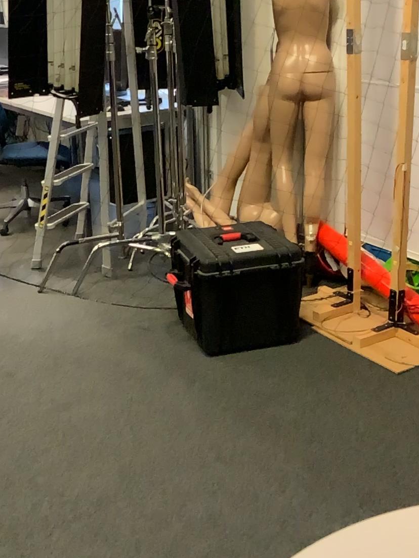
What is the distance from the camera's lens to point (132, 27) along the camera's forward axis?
4219mm

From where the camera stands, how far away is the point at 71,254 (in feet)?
14.6

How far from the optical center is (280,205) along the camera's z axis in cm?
407

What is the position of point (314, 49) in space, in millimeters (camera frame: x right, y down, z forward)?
(491, -1071, 3732)

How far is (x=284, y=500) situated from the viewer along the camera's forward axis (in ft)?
8.05

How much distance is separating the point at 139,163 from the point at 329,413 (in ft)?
7.35

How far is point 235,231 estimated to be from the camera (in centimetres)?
376

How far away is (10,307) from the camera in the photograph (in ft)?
12.6

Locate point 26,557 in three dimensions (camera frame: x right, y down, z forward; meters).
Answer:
(-0.50, 0.75, 2.22)

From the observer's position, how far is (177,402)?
3.01m

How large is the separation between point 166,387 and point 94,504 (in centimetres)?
75

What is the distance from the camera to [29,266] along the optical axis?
432 cm

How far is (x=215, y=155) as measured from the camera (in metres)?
4.59

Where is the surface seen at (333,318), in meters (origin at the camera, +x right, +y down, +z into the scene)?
(0.54, 0.17, 3.55)

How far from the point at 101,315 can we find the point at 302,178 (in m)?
1.17
